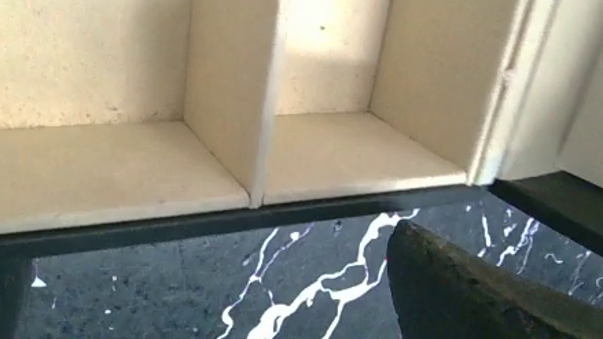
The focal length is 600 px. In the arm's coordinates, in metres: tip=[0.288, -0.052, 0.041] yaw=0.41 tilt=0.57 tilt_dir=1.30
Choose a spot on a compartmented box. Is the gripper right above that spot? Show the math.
Compartmented box: pixel (100, 170)
Going straight down, the gripper lands at: (175, 185)
Error right in the picture ≈ -0.026 m
Error up in the picture ≈ 0.022 m
Picture right, in the arm's axes = (cos(yaw), sin(yaw)) = (cos(0.41), sin(0.41)) = (0.917, 0.399)
Picture up, in the arm's axes = (-sin(yaw), cos(yaw)) = (-0.399, 0.917)
Move = error right × picture right + error up × picture up = -0.026 × (0.917, 0.399) + 0.022 × (-0.399, 0.917) = (-0.033, 0.010) m
Target = tip + move = (0.288, -0.052) + (-0.033, 0.010) = (0.255, -0.042) m
Length of the move = √((-0.033)² + 0.010²) = 0.034 m
Lined up (within 0.02 m)? 0.034 ≥ 0.02, so no
